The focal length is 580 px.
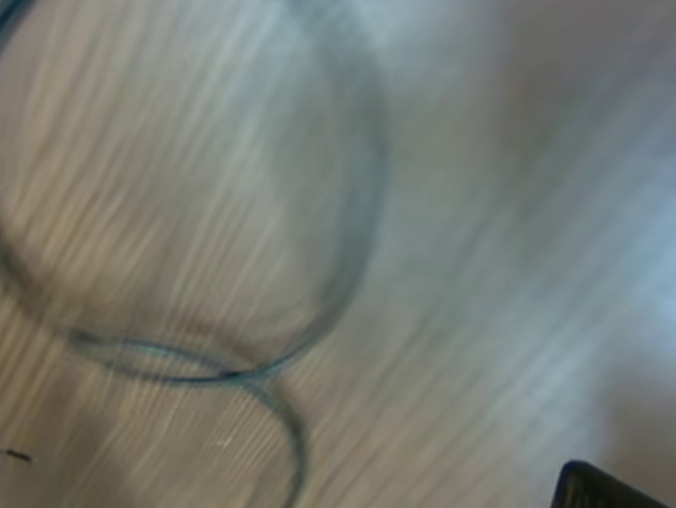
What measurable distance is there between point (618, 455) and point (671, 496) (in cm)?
2.9

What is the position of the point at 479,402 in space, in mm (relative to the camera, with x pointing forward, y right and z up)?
(239, 57, -60)

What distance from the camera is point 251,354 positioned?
24.7 cm

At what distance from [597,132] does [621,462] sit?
13.5cm

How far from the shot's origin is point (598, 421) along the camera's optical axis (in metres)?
0.235

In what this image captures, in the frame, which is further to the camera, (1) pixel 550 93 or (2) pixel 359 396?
(2) pixel 359 396

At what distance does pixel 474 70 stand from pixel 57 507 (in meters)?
0.311

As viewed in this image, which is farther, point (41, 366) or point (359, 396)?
point (41, 366)

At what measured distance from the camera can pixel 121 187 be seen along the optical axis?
0.225 meters

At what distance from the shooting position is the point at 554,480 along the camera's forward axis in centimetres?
24.9

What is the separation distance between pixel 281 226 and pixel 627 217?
0.119 meters

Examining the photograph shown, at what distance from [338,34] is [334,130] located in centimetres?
3.1

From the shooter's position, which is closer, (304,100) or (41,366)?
(304,100)

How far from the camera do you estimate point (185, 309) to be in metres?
0.243

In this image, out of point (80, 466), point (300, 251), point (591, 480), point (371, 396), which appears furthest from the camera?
point (80, 466)

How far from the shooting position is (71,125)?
0.712 feet

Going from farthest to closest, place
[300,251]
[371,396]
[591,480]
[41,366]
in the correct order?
1. [41,366]
2. [371,396]
3. [300,251]
4. [591,480]

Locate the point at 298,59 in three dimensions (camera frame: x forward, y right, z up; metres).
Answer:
(0.197, -0.014, 0.065)

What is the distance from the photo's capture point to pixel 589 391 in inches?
9.06

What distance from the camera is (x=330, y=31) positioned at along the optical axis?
192 millimetres

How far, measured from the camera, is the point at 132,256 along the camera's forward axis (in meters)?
0.236

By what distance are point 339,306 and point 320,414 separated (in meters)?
0.056

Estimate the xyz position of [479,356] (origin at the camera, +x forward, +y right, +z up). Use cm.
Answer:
(23.1, 5.5, -4.0)
